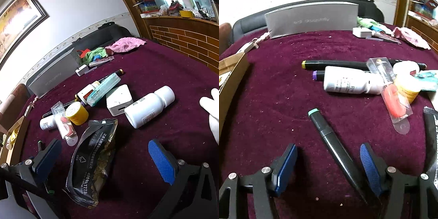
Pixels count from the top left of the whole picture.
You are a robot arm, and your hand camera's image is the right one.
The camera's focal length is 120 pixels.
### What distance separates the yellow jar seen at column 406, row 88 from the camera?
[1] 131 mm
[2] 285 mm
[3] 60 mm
1

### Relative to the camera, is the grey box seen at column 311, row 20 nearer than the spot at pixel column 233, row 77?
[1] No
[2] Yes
1

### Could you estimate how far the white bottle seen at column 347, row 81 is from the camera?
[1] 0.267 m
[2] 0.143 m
2

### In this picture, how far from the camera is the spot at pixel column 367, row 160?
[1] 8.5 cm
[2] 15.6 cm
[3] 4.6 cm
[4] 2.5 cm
1

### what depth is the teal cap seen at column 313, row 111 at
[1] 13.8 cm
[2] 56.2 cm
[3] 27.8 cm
1

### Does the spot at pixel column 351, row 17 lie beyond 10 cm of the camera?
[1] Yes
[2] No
1

